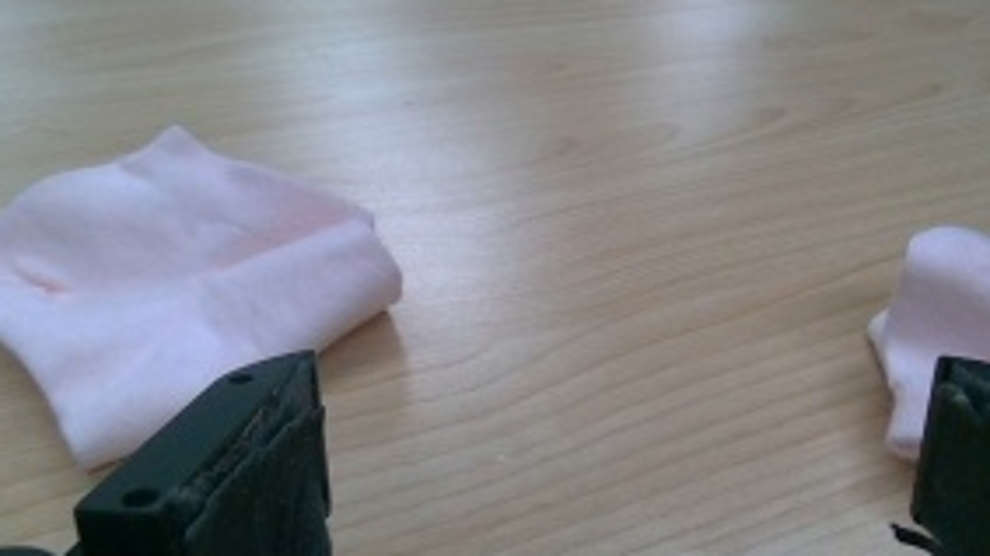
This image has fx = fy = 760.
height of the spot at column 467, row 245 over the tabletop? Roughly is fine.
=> About 0.00 metres
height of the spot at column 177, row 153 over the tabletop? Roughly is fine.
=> About 0.03 metres
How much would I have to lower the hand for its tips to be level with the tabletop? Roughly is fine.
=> About 0.05 metres
